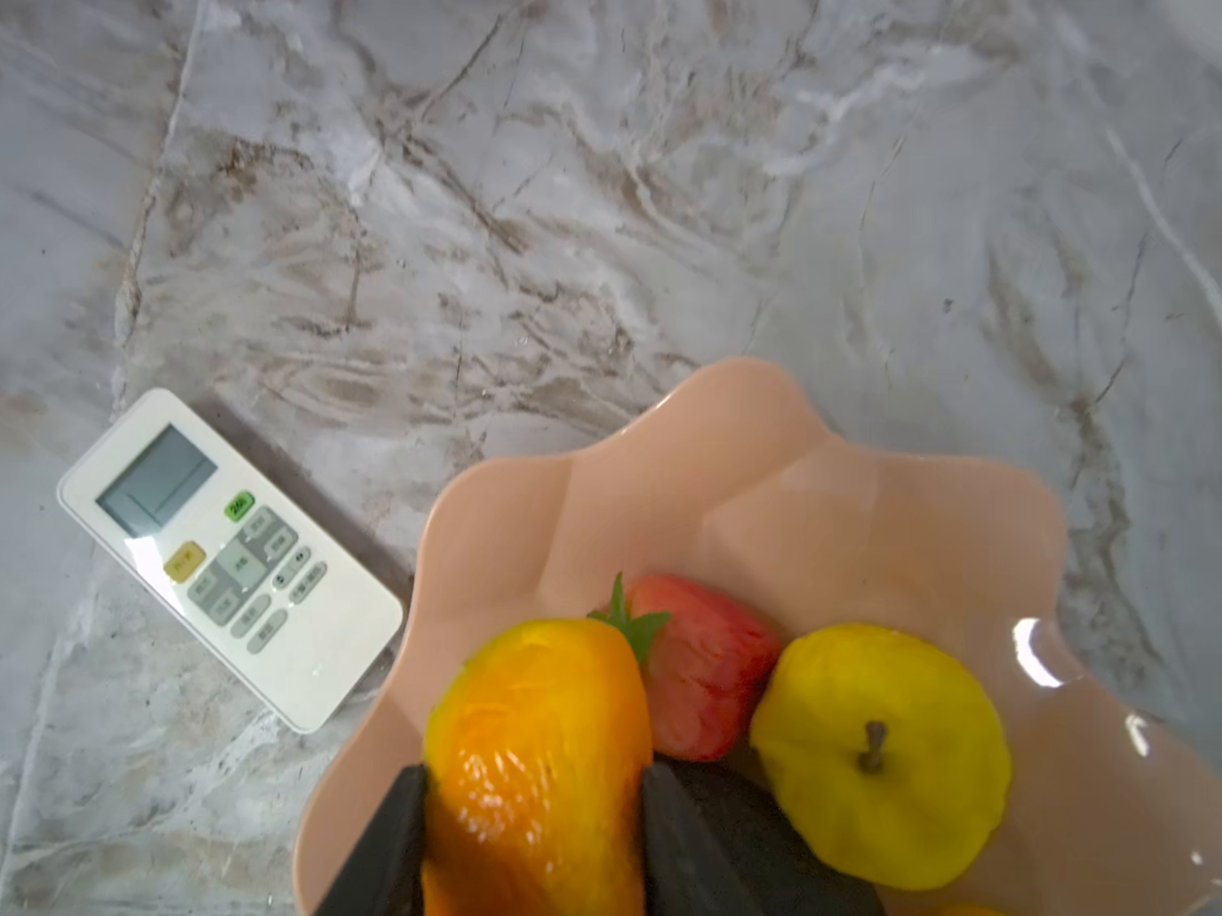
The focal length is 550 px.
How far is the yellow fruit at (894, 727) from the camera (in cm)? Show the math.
Physical span: about 6.4 cm
Endpoints: (832, 865), (932, 646)
Span in the image = sqrt((932 - 832)^2 + (865 - 646)^2) = 241 px
Depth = focal length * physical span / span in the image = 550 * 6.4 / 241 = 14.6 cm
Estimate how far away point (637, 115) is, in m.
0.27
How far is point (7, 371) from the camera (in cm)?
22.7
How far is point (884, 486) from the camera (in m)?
0.18
